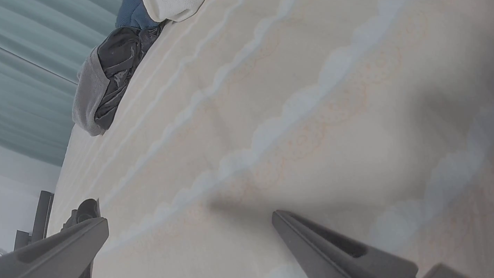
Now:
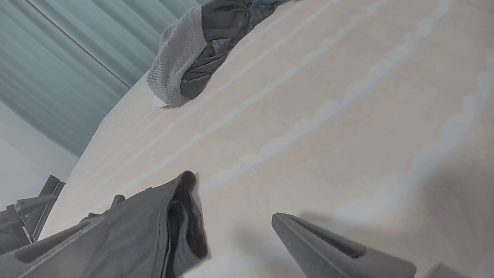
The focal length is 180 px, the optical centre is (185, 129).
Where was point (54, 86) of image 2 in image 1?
[21, 108]
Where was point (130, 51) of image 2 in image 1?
[82, 58]
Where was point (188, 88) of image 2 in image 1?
[101, 122]
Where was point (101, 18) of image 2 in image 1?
[45, 34]
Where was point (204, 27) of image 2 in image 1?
[103, 67]
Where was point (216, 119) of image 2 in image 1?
[111, 154]
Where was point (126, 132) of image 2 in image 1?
[81, 151]
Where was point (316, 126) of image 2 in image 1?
[134, 173]
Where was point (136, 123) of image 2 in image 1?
[86, 142]
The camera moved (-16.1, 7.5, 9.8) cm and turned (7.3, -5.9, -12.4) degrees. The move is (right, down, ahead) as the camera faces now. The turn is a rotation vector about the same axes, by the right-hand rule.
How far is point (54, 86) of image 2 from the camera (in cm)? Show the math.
In image 1: (21, 108)
Lens distortion: too large to triangulate
Depth by eye ≈ 175.4 cm
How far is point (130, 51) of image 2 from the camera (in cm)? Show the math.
In image 1: (82, 58)
Lens distortion: too large to triangulate
Depth by eye ≈ 153.1 cm
